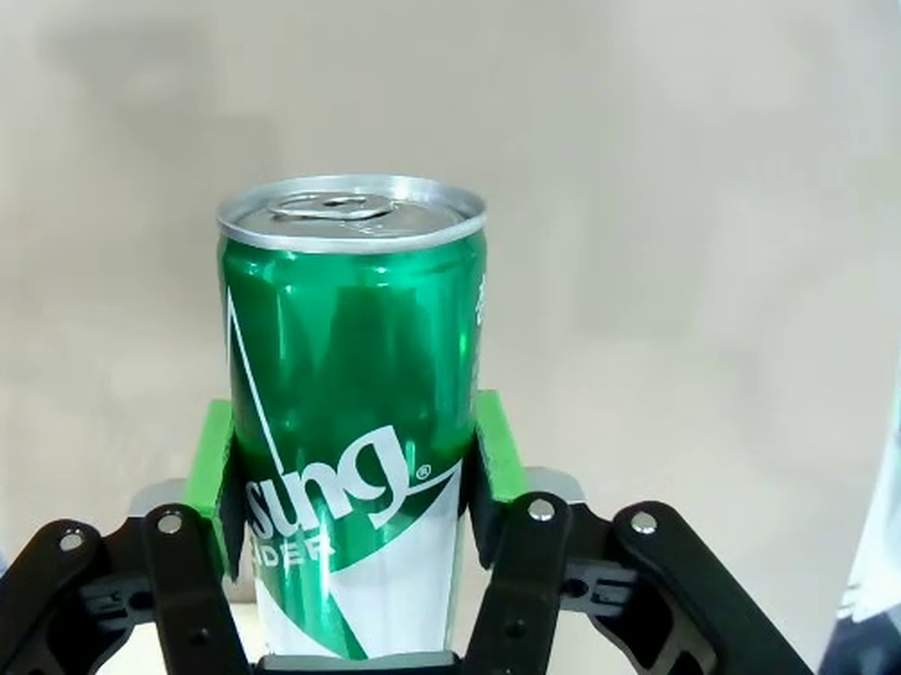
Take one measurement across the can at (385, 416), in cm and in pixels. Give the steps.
Real size ≈ 4.5 cm
Edge pixels: (234, 416), (471, 416)
Size in the image = 471 − 234 = 237 px
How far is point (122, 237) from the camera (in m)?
0.313
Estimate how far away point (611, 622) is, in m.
0.096
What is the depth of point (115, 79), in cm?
29.3
